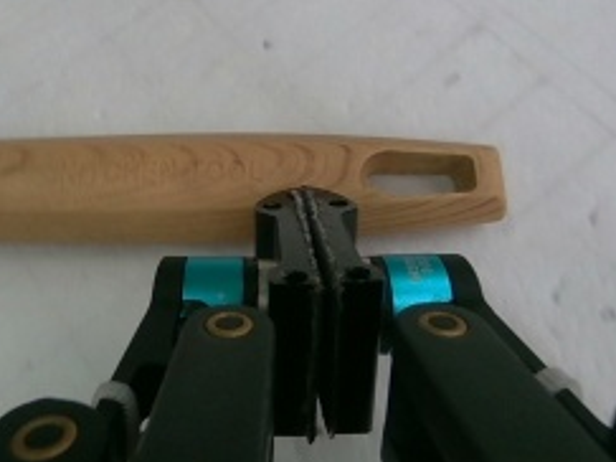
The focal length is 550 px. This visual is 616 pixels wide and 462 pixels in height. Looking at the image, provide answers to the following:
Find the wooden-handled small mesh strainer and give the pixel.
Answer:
(201, 186)

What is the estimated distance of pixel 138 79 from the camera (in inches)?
5.06

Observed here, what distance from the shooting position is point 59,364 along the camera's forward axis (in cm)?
10.6

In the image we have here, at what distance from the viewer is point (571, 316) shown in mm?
111

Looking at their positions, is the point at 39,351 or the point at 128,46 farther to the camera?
the point at 128,46

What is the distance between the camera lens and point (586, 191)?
119mm

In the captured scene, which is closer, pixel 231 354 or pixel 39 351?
pixel 231 354

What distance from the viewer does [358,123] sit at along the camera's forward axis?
4.91 inches

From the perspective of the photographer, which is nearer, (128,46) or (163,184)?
(163,184)

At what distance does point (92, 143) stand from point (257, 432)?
0.075 meters

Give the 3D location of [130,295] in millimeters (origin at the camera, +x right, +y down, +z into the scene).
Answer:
(-37, 13, 111)

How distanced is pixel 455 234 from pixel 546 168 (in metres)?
0.025

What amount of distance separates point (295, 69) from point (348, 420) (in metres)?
0.083

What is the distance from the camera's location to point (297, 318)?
7.4cm

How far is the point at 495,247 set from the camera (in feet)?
0.378

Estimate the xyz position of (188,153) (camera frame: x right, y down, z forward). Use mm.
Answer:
(-24, -15, 106)

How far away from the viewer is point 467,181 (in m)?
0.118
